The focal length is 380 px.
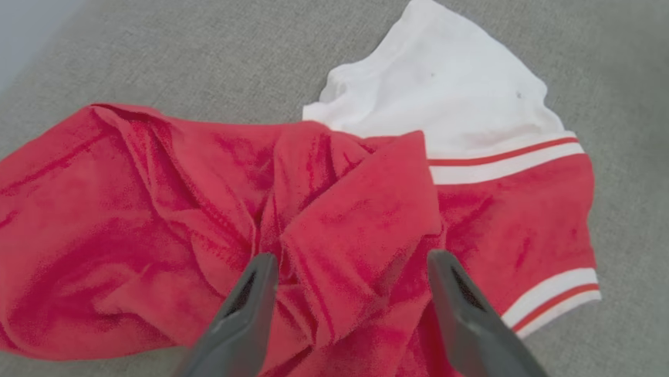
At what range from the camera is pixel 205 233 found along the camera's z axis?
0.560 feet

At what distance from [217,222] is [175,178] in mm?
32

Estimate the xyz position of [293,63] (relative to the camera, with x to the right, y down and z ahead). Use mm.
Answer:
(-26, -78, 242)

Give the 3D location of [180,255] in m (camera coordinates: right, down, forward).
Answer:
(-0.069, 0.030, 0.173)

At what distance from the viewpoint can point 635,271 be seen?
22.5 cm

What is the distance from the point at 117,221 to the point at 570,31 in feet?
1.113

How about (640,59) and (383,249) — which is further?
(640,59)

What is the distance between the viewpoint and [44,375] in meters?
0.182

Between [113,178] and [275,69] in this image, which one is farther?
[275,69]

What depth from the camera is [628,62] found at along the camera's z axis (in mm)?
288

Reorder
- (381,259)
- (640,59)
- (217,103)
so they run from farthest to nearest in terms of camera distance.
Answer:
(640,59), (217,103), (381,259)

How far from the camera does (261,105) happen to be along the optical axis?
0.232 metres

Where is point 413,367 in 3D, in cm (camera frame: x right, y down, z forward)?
(3.3, 7.6, 15.6)

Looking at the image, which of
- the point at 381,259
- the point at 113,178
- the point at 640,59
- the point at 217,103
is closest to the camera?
the point at 381,259

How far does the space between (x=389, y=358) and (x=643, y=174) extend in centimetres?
23.8

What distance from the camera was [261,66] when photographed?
0.786 feet

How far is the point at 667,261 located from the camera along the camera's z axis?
0.230m

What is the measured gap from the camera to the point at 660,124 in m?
0.270

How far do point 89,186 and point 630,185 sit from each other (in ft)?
1.063

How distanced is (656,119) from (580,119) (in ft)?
0.224

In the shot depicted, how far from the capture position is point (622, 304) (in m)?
0.216

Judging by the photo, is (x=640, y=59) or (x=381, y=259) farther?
(x=640, y=59)

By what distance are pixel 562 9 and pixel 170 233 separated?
333mm
